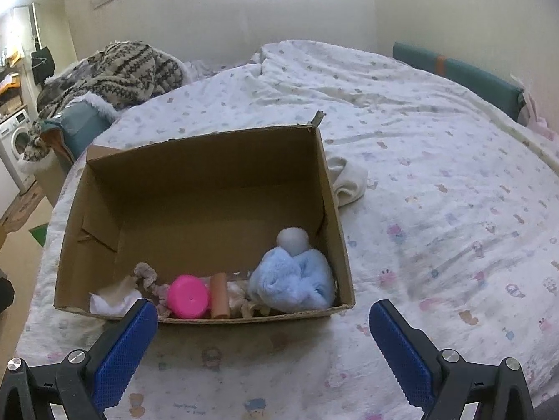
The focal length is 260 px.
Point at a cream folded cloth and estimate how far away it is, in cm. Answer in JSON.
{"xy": [346, 182], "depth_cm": 32.7}
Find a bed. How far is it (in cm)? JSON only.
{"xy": [455, 174], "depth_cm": 38.6}
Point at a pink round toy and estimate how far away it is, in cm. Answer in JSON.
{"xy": [188, 297], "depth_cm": 24.3}
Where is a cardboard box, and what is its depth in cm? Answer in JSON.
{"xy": [200, 174], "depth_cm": 30.3}
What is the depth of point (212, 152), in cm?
26.9
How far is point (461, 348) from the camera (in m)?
0.177
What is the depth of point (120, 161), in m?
0.261
